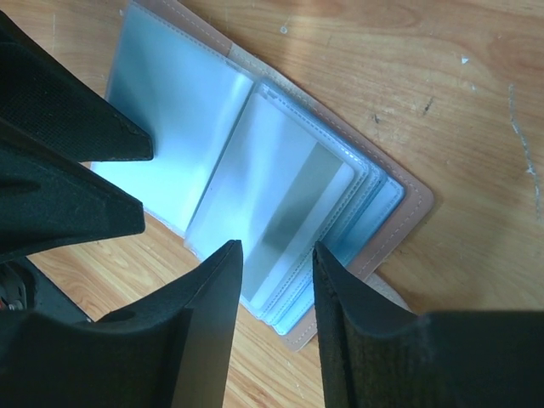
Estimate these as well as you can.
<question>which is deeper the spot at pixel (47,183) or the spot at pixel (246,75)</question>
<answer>spot at pixel (246,75)</answer>
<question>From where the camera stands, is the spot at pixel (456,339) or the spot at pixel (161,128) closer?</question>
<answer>spot at pixel (456,339)</answer>
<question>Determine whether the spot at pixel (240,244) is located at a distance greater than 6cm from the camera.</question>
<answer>yes</answer>
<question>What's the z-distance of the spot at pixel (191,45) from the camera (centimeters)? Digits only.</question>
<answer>16.1</answer>
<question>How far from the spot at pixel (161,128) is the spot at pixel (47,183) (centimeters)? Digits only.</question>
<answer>7.3</answer>
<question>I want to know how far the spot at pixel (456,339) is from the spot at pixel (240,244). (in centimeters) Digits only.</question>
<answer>11.5</answer>
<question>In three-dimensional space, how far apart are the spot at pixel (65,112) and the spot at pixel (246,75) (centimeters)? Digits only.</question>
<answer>8.0</answer>
